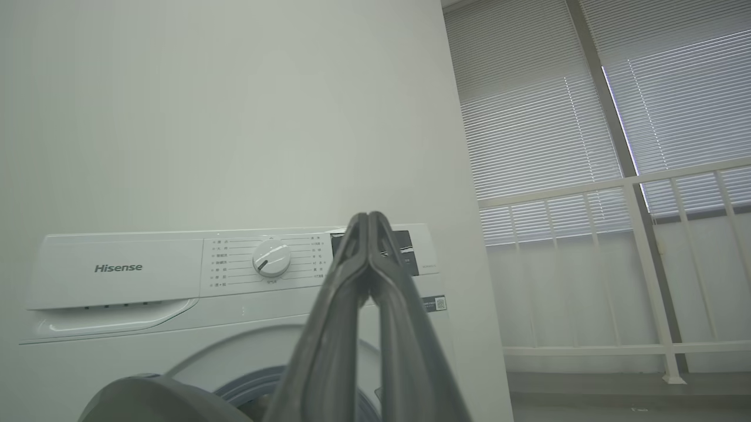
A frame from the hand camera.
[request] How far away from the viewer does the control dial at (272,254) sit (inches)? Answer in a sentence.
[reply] The control dial at (272,254) has a depth from the camera of 17.9 in.
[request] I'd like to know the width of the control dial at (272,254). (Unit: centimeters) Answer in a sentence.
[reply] In reality, the control dial at (272,254) is 5.7 cm wide.
